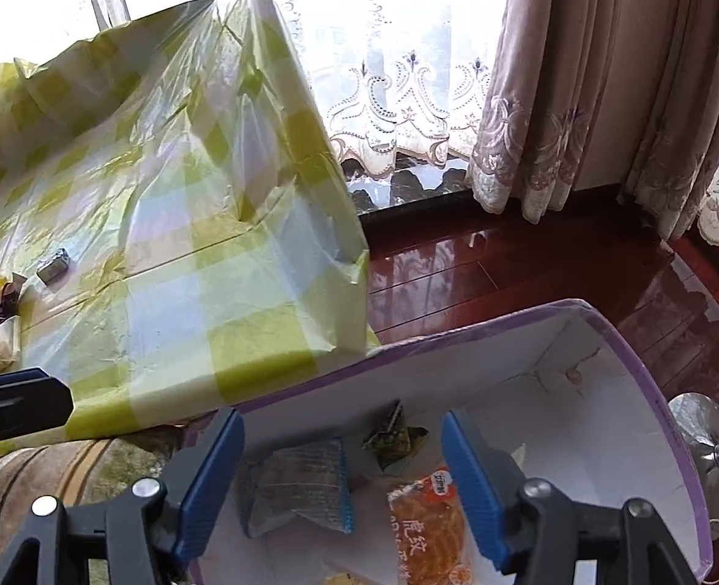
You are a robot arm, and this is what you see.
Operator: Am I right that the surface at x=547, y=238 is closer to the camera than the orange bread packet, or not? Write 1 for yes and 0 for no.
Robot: 0
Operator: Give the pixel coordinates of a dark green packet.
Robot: x=393, y=436
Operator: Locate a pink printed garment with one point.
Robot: I can't tell, because I don't see any pink printed garment.
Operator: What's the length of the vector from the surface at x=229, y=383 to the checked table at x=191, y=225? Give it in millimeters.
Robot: 150 millimetres
